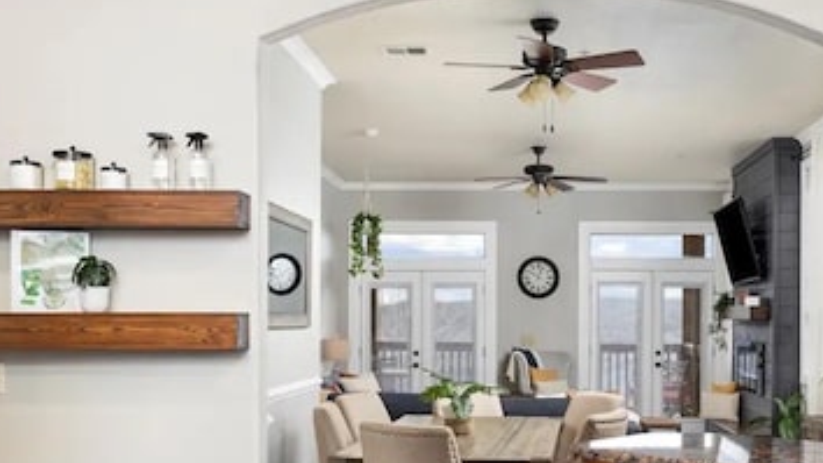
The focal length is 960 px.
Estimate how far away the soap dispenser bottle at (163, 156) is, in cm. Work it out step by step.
Edges: (160, 131), (163, 188)
Physical size ≈ 19.0 cm
Size in pixels = √((163 - 160)² + (188 - 131)²) = 57 px
Distance from the camera = focal length · physical size / size in pixels = 960 · 19.0 / 57 = 320.0 cm
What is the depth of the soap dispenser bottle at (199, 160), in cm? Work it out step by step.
Edges: (198, 131), (200, 189)
Physical size ≈ 19.2 cm
Size in pixels = √((200 - 198)² + (189 - 131)²) = 58 px
Distance from the camera = focal length · physical size / size in pixels = 960 · 19.2 / 58 = 317.8 cm
